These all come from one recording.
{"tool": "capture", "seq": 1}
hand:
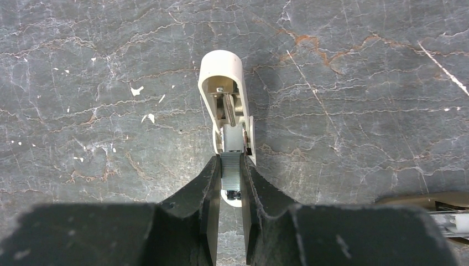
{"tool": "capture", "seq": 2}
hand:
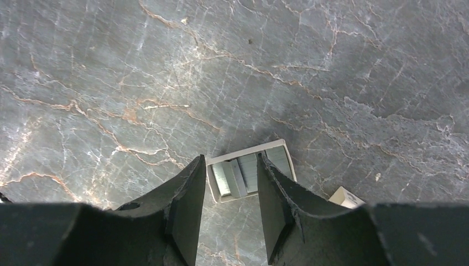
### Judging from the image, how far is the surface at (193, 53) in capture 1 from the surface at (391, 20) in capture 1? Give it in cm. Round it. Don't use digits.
fourteen centimetres

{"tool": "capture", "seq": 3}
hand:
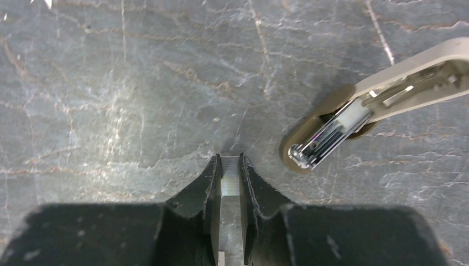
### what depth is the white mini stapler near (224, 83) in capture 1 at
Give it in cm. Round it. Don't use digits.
twelve centimetres

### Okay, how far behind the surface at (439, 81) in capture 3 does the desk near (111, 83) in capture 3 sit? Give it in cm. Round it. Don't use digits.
four centimetres

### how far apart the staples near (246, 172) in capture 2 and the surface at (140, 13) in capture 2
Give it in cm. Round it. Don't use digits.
thirteen centimetres

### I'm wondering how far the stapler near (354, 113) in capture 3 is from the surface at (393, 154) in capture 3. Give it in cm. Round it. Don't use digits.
six centimetres

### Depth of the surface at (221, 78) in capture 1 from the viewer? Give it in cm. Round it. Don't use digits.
twelve centimetres

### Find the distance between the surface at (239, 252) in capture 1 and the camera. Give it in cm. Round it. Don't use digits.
eighteen centimetres

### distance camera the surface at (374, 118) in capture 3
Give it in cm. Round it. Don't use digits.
fourteen centimetres

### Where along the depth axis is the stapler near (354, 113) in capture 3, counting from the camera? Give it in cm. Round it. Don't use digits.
fifteen centimetres

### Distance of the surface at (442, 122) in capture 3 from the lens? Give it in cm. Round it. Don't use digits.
eighteen centimetres

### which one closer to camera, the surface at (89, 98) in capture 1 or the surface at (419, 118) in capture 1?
the surface at (419, 118) in capture 1

